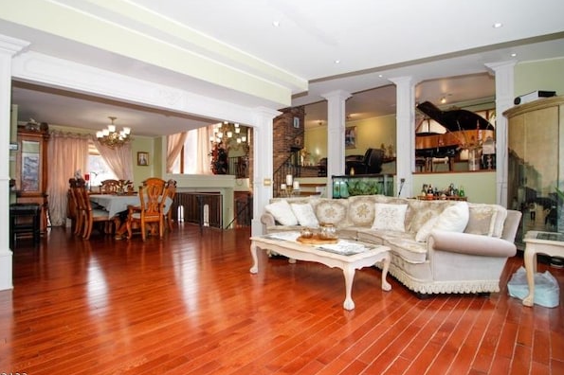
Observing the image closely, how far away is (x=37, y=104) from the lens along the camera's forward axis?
623 centimetres

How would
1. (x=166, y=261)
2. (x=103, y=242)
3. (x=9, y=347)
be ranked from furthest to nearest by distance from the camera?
(x=103, y=242) → (x=166, y=261) → (x=9, y=347)

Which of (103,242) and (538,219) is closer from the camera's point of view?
(538,219)

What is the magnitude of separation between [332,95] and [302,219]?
12.0ft

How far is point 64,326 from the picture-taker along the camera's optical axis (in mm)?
2302

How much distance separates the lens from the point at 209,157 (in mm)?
11321

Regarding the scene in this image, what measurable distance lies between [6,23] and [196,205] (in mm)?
7349

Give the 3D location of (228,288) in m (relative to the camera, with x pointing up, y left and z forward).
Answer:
(-1.05, 0.55, 3.19)

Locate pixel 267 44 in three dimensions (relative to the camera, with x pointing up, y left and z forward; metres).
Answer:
(2.07, 0.21, 4.44)

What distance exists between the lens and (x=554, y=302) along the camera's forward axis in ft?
9.04

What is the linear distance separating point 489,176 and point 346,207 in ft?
9.03

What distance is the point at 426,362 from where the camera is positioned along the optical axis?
1.89 metres

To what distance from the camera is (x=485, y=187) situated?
5557mm

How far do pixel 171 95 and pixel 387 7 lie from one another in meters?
3.26

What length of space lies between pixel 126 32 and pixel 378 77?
4.53 meters

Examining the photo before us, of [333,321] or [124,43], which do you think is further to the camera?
[124,43]

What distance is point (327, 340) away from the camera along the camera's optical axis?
7.01ft

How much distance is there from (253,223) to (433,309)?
4.05 m

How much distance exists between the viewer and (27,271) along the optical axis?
3.75 metres

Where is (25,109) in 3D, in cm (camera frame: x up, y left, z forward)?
(171, 560, 664)

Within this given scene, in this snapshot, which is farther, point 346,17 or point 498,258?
point 346,17

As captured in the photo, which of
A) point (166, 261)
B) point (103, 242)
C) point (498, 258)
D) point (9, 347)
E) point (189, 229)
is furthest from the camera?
point (189, 229)

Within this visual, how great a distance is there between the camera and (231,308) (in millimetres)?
2667
